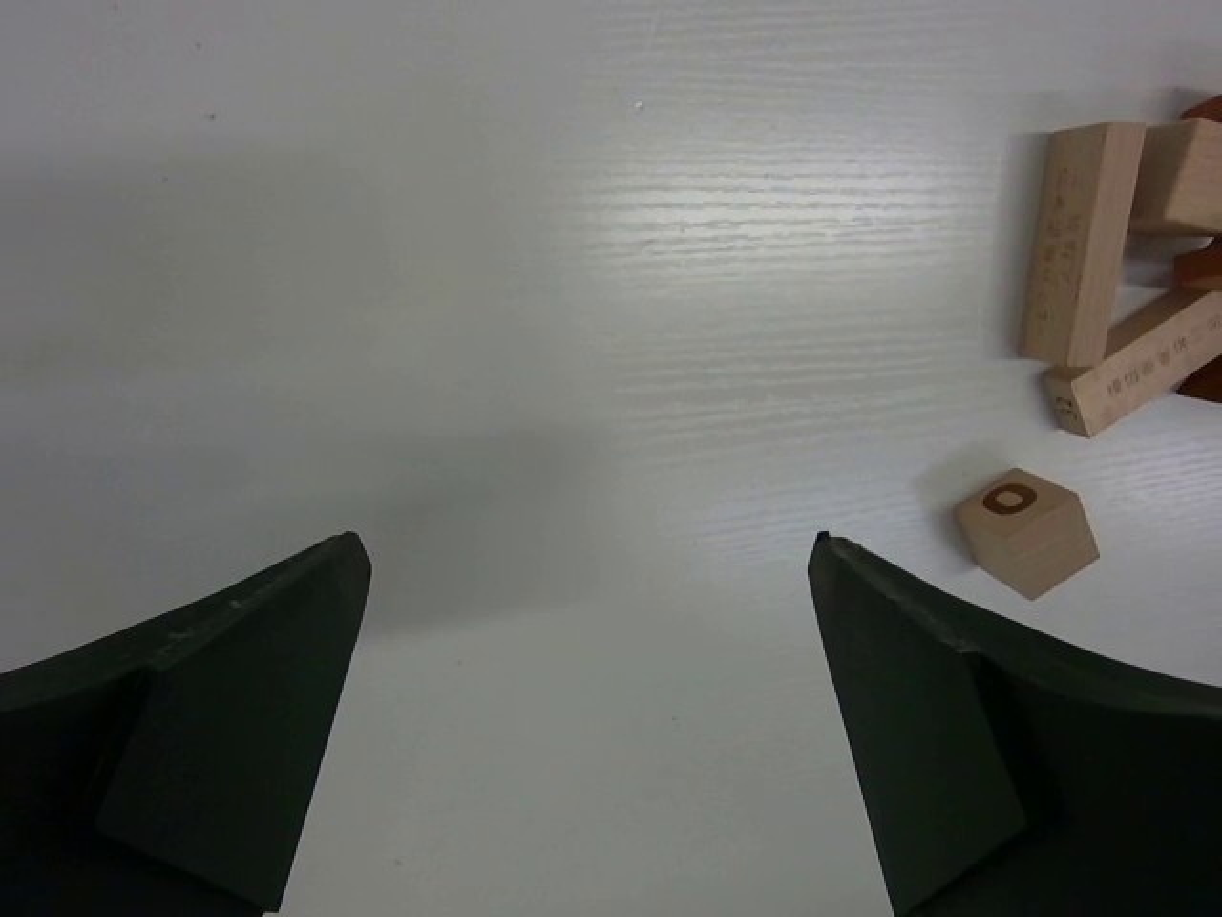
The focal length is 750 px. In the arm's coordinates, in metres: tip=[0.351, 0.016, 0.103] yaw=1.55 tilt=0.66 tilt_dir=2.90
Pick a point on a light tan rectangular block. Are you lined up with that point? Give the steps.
Light tan rectangular block: pixel (1177, 201)
Spot straight below the gripper: (545, 450)
Error right in the picture ≈ 0.194 m
Error up in the picture ≈ 0.076 m
Picture right, in the arm's axes = (cos(yaw), sin(yaw)) = (cos(1.55), sin(1.55)) = (0.021, 1.000)
Picture up, in the arm's axes = (-sin(yaw), cos(yaw)) = (-1.000, 0.021)
Move = error right × picture right + error up × picture up = 0.194 × (0.021, 1.000) + 0.076 × (-1.000, 0.021) = (-0.072, 0.196) m
Goal = tip + move = (0.351, 0.016) + (-0.072, 0.196) = (0.279, 0.212) m
Length of the move = √((-0.072)² + 0.196²) = 0.209 m
Lined up (within 0.02 m)? 0.209 ≥ 0.02, so no
